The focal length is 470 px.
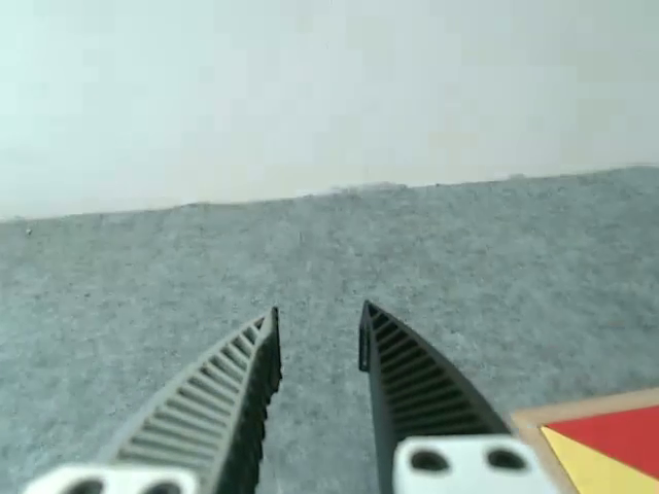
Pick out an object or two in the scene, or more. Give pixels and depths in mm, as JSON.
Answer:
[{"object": "tray", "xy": [530, 418], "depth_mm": 213}]

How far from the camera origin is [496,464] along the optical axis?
73 millimetres

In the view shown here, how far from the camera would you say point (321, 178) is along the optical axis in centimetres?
46.3

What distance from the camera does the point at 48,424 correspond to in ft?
0.778

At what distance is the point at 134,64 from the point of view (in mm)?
387

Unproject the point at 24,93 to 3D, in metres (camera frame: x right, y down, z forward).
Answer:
(-0.248, -0.125, 0.395)

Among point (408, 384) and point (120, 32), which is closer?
point (408, 384)

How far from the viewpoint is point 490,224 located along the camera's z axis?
35.1 cm

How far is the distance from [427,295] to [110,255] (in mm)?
224

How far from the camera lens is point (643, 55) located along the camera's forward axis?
41.0 cm

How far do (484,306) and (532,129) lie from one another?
0.247 m

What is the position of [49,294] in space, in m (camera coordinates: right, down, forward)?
(-0.173, 0.034, 0.303)

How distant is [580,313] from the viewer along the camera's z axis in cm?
27.7

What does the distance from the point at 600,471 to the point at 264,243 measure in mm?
239

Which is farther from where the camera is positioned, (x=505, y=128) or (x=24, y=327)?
(x=505, y=128)

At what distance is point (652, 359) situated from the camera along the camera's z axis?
0.833 feet

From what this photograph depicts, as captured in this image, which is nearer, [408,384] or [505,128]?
[408,384]

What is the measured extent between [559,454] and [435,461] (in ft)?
0.533
